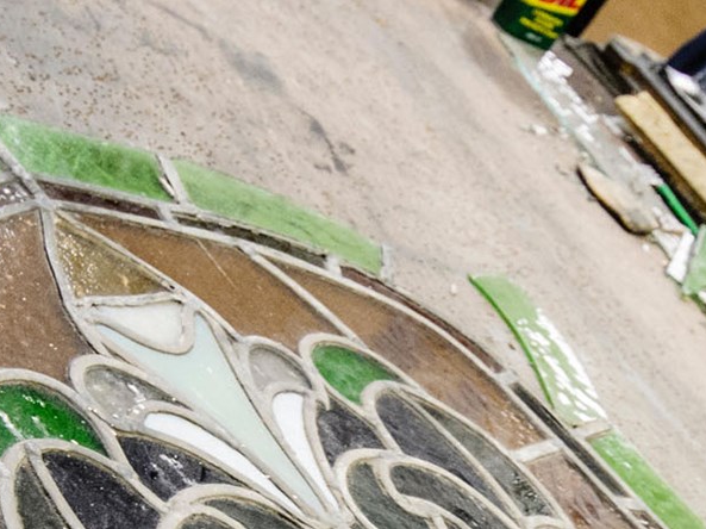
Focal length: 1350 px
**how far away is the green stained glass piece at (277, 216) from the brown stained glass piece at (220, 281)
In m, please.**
That's roughly 0.095 m.

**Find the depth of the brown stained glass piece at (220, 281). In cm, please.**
Maybe 59.4 cm.

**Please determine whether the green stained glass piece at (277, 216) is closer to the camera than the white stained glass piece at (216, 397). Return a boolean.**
false

